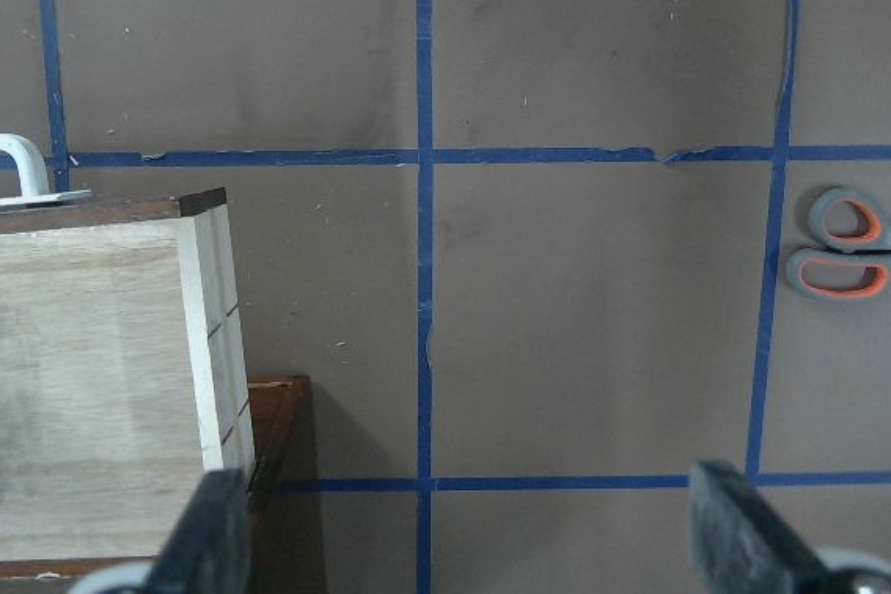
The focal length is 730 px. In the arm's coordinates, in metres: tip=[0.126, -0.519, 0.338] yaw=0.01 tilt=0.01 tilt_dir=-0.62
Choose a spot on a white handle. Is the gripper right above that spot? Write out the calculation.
White handle: pixel (30, 162)
Going straight down, the gripper lands at: (425, 248)
Error right in the picture ≈ -0.183 m
Error up in the picture ≈ 0.069 m
Picture right, in the arm's axes = (cos(yaw), sin(yaw)) = (cos(0.01), sin(0.01)) = (1.000, 0.010)
Picture up, in the arm's axes = (-sin(yaw), cos(yaw)) = (-0.010, 1.000)
Move = error right × picture right + error up × picture up = -0.183 × (1.000, 0.010) + 0.069 × (-0.010, 1.000) = (-0.184, 0.067) m
Target = tip + move = (0.126, -0.519) + (-0.184, 0.067) = (-0.058, -0.452) m
Length of the move = √((-0.184)² + 0.067²) = 0.196 m
Lined up (within 0.02 m)? 0.196 ≥ 0.02, so no
